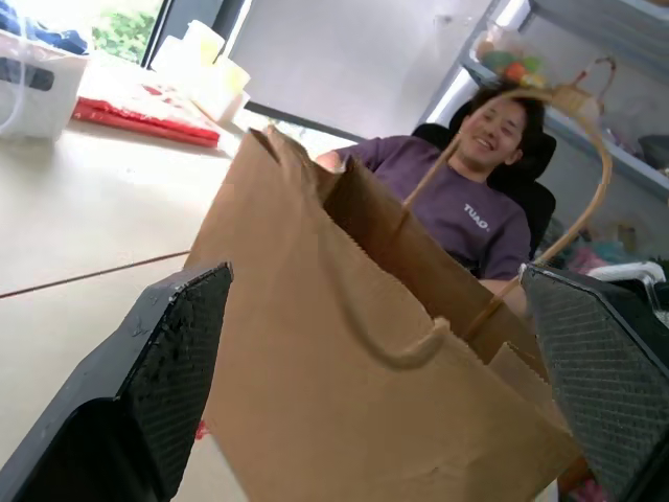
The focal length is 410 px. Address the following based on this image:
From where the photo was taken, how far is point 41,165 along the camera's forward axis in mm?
360

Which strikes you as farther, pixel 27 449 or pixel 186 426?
pixel 186 426

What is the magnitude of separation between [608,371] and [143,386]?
76 millimetres

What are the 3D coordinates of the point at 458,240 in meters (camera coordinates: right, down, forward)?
(0.282, -0.026, 0.930)

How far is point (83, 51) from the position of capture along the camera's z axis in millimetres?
368

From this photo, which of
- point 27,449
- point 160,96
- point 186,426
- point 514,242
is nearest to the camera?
point 27,449

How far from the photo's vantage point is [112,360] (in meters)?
0.06

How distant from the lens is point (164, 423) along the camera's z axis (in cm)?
6.6

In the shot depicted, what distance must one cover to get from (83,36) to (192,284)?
0.42 meters

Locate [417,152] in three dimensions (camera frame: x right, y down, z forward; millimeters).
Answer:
(195, -230, 954)

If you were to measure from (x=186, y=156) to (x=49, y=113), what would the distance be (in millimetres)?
196

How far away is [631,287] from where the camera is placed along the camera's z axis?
27.2 centimetres

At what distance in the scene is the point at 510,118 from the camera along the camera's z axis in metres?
0.90

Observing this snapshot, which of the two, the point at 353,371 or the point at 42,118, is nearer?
the point at 353,371

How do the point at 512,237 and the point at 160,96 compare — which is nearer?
the point at 160,96

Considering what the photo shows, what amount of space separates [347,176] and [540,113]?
801 mm

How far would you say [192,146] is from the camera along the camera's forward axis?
1.934ft

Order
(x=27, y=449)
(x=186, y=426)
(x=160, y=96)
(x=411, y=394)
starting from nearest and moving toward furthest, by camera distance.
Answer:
1. (x=27, y=449)
2. (x=186, y=426)
3. (x=411, y=394)
4. (x=160, y=96)

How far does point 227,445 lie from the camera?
0.23 meters

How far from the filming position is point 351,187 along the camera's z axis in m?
0.30

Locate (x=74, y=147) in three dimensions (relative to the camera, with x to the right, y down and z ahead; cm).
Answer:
(-26.1, -10.4, 41.1)

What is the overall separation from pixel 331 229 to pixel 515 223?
33.50 inches

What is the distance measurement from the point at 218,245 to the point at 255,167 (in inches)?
1.92
